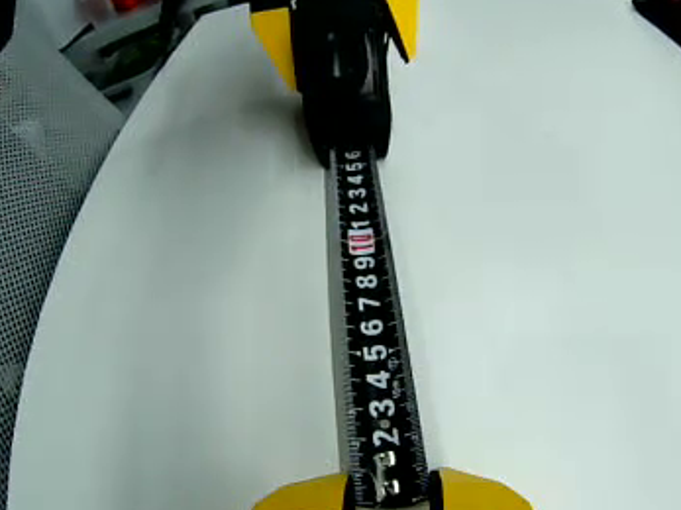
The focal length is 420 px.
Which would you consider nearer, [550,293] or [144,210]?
[550,293]

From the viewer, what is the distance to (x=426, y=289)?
0.545ft

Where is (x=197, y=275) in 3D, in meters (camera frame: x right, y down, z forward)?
(-0.068, 0.009, 0.189)

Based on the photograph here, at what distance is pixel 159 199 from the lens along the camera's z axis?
23.1 cm

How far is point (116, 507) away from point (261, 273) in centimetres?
12.1

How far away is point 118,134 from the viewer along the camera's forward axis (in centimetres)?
32.1

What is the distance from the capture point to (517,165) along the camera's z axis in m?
0.203

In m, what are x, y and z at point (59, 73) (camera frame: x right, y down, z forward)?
(-0.239, -0.150, 0.265)

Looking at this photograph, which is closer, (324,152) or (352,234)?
(352,234)

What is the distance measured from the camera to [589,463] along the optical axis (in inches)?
4.39

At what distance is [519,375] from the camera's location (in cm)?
13.7

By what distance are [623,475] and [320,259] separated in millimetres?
151

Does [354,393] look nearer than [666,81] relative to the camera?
Yes

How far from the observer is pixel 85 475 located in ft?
0.436

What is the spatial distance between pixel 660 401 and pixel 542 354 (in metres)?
0.055

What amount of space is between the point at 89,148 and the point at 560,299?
13.57 inches

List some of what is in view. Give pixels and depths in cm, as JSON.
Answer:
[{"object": "blade", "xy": [366, 301], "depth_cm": 15.5}]

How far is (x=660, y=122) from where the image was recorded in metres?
0.216
